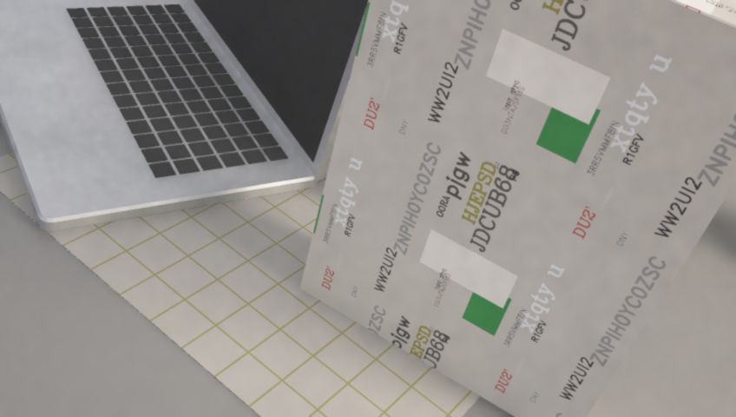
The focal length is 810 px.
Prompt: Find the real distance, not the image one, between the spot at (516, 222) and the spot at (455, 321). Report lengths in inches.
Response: 3.5 in

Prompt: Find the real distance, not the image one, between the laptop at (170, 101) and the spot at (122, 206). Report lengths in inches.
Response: 5.6 in

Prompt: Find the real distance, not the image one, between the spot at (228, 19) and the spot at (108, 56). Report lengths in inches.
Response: 4.5 in

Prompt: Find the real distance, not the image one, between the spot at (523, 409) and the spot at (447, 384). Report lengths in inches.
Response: 2.0 in

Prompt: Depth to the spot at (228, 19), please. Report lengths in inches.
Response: 30.0 in

